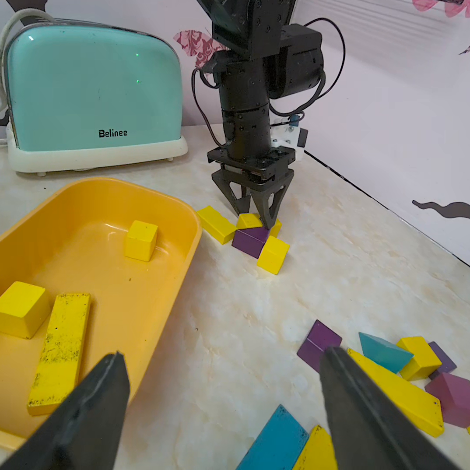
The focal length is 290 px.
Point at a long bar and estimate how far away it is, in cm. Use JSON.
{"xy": [396, 388], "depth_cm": 28.5}
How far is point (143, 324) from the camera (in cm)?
29.1
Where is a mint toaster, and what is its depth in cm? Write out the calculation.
Location: (91, 89)
Edges: (7, 101), (181, 83)
Size in the image = √((181 - 7)² + (101 - 83)²) = 175 px
Real size ≈ 24.3 cm
Distance = focal length × real size / size in the image = 290 × 24.3 / 175 = 40.3 cm
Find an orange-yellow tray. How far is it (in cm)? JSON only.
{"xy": [133, 303], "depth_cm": 30.7}
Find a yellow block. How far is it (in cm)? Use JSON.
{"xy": [248, 220], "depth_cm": 41.7}
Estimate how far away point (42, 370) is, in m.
0.227
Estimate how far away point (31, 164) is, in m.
0.410
